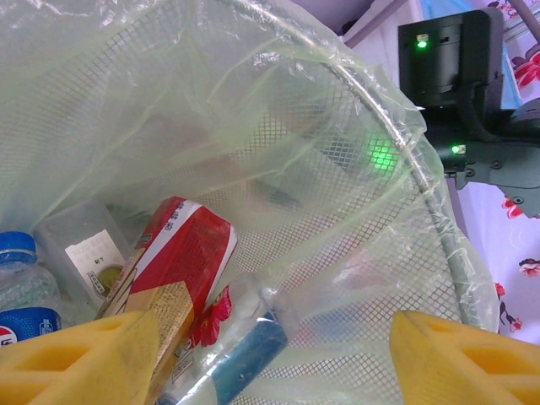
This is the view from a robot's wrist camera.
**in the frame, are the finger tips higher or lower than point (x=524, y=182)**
Lower

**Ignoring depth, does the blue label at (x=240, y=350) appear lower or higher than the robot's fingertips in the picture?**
Lower

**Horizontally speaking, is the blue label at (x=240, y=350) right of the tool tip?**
No

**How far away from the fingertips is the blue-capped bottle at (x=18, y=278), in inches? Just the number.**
8.8

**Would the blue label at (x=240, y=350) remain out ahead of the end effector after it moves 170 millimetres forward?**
No

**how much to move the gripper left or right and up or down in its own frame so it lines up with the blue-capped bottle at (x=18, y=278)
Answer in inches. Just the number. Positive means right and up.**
(-7.1, -3.4)

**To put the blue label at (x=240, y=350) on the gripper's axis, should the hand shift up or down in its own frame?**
down

